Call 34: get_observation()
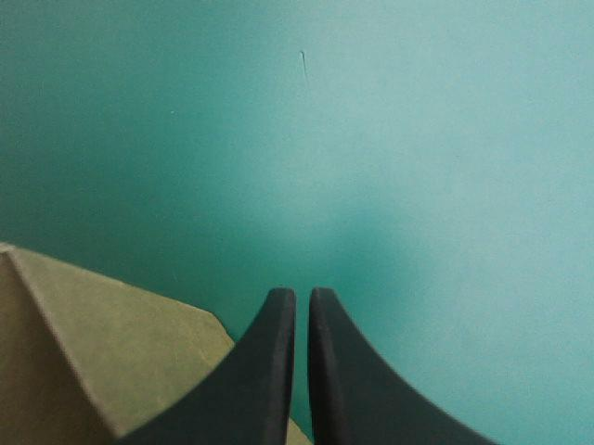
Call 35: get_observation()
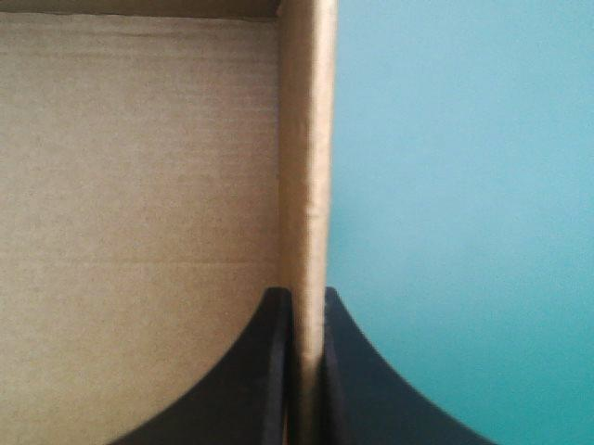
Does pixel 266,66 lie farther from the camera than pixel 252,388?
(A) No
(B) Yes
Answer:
B
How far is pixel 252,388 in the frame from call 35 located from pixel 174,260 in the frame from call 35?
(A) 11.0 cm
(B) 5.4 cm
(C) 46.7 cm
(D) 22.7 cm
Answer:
A
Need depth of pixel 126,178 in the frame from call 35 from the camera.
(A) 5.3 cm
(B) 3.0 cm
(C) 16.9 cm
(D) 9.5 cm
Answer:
C
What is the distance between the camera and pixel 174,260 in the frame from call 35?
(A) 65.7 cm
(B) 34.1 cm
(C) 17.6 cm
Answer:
C
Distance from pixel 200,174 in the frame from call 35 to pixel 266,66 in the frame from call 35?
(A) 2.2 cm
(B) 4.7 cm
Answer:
B
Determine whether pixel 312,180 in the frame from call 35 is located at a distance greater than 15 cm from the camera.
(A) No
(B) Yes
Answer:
A
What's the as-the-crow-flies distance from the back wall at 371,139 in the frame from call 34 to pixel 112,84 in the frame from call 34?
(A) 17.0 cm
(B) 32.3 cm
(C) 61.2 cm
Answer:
A
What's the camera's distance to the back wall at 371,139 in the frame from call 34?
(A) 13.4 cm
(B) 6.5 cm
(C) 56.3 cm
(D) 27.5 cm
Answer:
D
